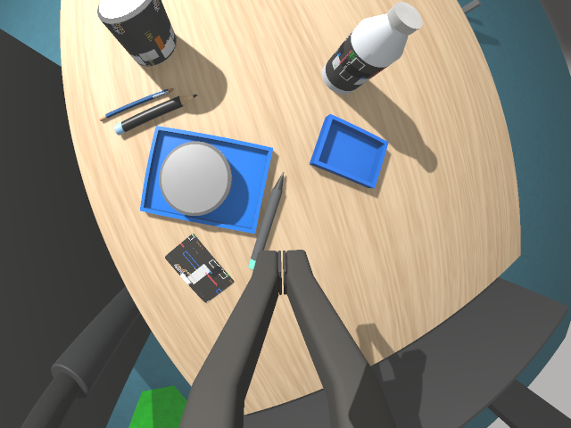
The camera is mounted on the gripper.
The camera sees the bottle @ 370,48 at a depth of 20.0 cm.
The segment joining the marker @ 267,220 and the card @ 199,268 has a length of 11.2 cm.
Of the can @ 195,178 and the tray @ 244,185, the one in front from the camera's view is the can.
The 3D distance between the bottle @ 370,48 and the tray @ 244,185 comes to 21.5 cm.
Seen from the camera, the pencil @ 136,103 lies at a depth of 27.0 cm.
